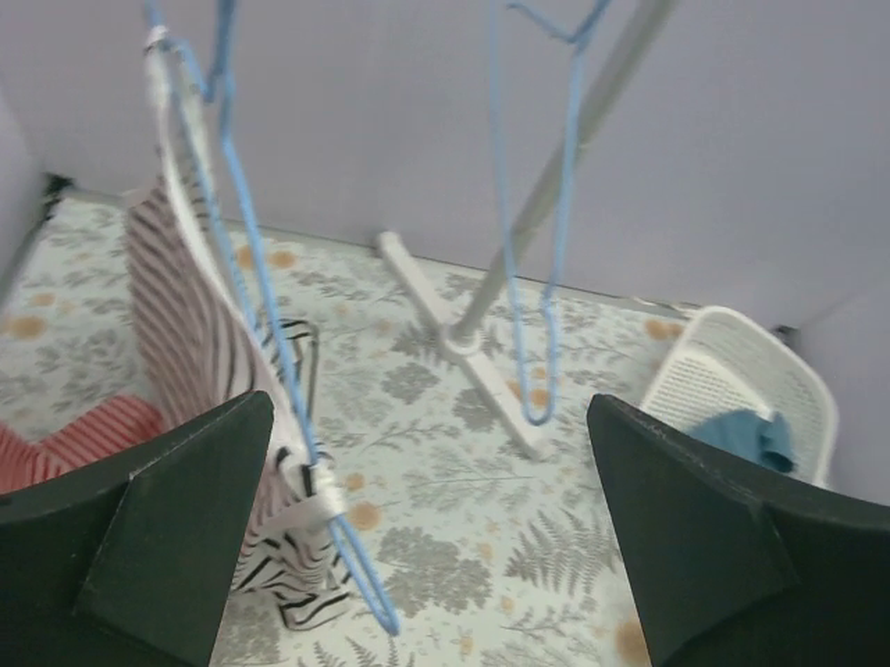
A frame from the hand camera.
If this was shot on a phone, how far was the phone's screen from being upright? 55°
